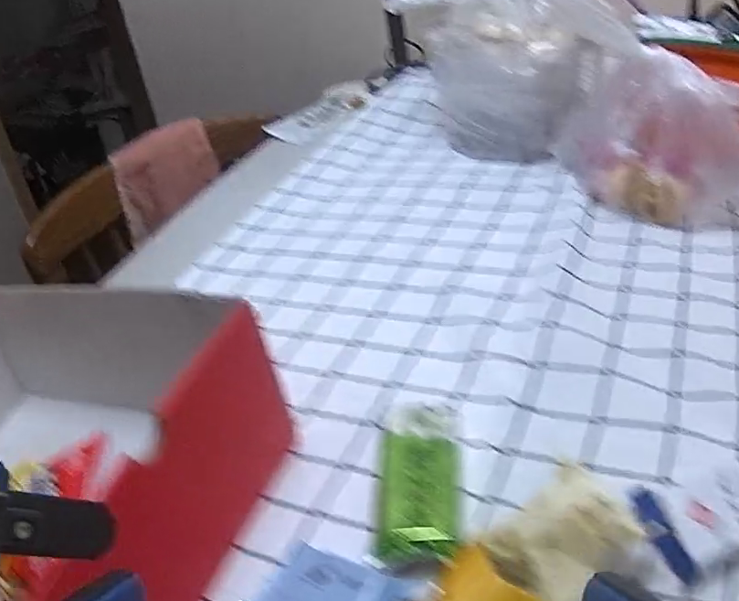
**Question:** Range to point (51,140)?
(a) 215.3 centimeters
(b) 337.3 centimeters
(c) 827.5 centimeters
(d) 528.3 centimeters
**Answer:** (b) 337.3 centimeters

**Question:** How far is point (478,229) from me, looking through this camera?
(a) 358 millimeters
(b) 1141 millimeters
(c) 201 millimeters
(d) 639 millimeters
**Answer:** (d) 639 millimeters

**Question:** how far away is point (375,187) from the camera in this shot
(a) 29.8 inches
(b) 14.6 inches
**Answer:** (a) 29.8 inches

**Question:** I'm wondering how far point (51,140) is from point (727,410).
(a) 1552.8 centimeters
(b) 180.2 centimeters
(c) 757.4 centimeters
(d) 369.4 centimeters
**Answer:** (d) 369.4 centimeters

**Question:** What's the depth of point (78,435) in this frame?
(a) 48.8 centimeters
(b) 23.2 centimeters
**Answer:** (a) 48.8 centimeters

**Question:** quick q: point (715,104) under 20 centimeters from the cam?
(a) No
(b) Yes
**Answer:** (a) No

